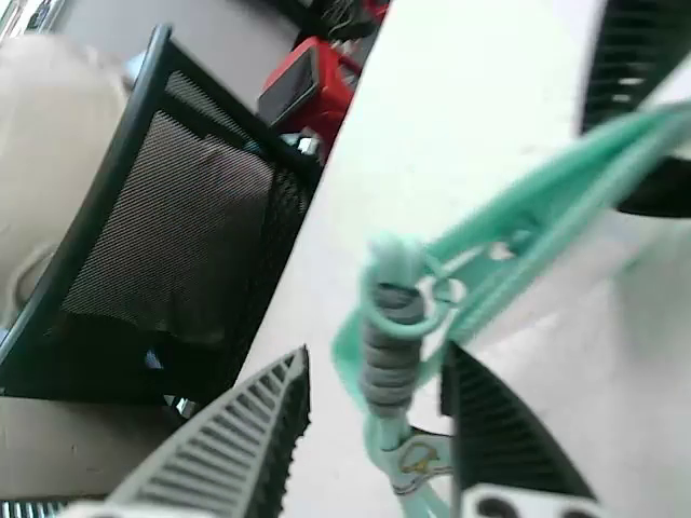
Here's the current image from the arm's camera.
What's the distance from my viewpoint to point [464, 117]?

About 38.0 centimeters.

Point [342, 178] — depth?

About 46.1 centimeters.

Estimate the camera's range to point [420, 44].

About 44.2 centimeters.

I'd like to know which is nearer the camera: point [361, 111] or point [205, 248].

Point [361, 111].

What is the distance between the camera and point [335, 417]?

About 37.6 centimeters.

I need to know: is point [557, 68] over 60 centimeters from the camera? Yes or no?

No.

